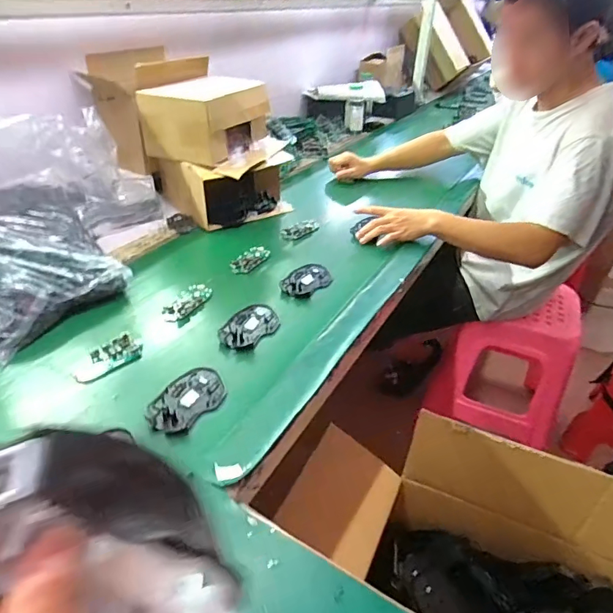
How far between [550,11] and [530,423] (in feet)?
3.410

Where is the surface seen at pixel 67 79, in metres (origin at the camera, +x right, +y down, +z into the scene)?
(-0.494, -0.468, 0.951)

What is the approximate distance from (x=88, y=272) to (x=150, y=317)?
11.8 centimetres

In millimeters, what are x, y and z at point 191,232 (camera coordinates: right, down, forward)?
(-245, -158, 984)

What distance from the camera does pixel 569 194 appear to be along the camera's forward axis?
0.930 metres

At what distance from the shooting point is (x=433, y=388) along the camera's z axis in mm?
1514

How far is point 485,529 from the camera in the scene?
0.875m

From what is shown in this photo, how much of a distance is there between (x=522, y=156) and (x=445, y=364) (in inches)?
26.12

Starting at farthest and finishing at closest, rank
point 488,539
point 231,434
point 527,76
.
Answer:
point 527,76, point 488,539, point 231,434

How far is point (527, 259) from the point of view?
96.6 centimetres

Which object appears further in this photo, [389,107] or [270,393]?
[389,107]

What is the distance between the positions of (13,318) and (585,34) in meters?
1.129

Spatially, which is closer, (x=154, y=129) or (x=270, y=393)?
(x=270, y=393)

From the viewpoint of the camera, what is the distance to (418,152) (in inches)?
54.97

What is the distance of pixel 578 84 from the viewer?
0.980 meters

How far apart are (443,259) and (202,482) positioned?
1.053 m

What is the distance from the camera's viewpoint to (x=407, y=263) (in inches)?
36.08

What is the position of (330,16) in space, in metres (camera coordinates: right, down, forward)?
(0.089, -1.071, 1.697)

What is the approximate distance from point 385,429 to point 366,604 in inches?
49.92

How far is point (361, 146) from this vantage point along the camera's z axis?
1825 millimetres

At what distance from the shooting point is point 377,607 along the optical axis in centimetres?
41.1

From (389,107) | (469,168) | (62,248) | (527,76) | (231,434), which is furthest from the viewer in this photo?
(389,107)

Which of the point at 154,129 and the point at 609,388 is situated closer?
the point at 154,129
